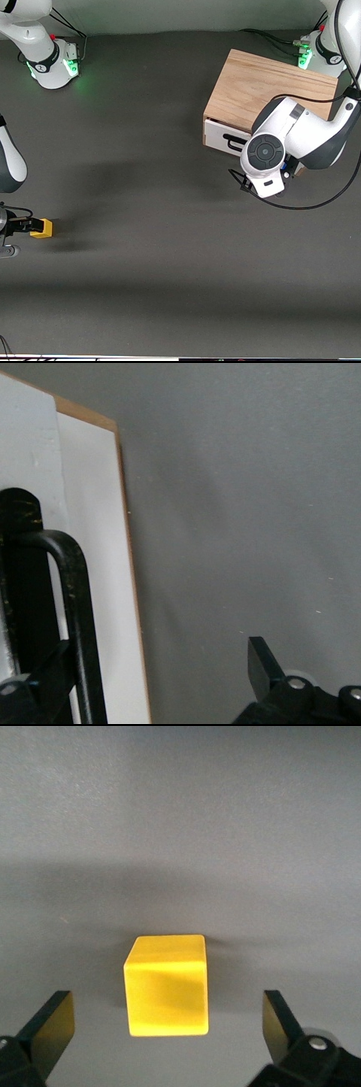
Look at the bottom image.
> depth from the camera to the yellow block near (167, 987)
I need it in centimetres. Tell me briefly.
Depth: 19.5 centimetres.
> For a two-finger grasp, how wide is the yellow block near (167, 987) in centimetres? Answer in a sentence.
I'd say 5.0 centimetres.
